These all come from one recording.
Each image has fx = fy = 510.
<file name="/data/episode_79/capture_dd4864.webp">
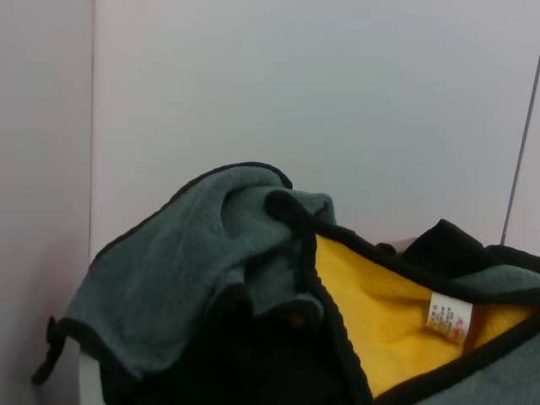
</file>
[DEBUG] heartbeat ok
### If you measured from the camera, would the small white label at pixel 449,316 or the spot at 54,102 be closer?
small white label at pixel 449,316

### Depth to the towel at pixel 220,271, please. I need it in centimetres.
26.2

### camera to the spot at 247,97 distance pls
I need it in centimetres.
49.1

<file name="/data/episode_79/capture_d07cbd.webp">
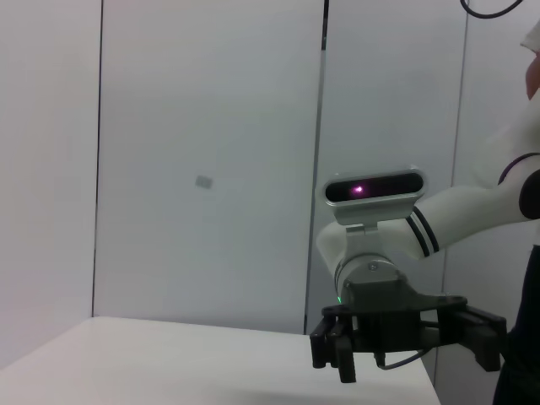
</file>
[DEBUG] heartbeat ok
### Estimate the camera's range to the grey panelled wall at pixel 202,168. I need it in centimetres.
89.0

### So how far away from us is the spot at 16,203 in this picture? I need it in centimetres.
67.4

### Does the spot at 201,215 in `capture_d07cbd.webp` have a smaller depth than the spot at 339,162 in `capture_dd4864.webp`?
no

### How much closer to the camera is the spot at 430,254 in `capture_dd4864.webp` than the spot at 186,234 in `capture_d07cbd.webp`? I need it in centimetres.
60.9

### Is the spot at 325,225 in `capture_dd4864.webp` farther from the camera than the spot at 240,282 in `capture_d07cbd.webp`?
no

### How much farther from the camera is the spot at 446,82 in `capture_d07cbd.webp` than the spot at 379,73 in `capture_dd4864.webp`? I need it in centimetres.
37.9

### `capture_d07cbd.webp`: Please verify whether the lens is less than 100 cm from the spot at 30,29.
yes

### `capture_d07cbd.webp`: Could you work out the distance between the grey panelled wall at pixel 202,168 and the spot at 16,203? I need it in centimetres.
31.1

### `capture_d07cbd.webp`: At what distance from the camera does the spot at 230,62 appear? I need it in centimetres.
88.1

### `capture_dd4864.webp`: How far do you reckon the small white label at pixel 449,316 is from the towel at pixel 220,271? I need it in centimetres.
12.3

